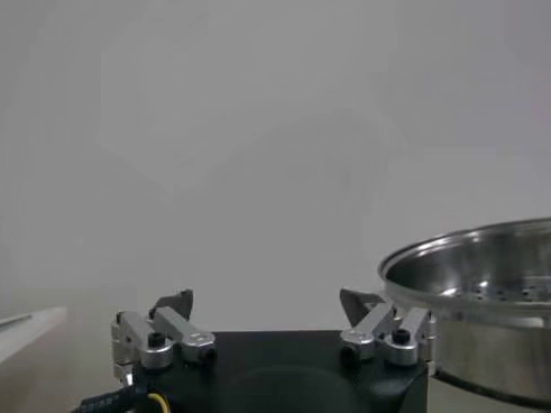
The steamer wall — depth? Answer in a sentence. If it isn't there, say 'can't see it'. -> It's 9.8 inches away.
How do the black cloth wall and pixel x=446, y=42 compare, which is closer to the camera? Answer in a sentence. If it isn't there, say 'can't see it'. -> can't see it
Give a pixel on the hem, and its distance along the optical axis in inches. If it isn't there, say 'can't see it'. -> can't see it
How far is pixel x=401, y=38 from pixel x=372, y=171? Tell me briefly. -> About 9.1 inches apart.
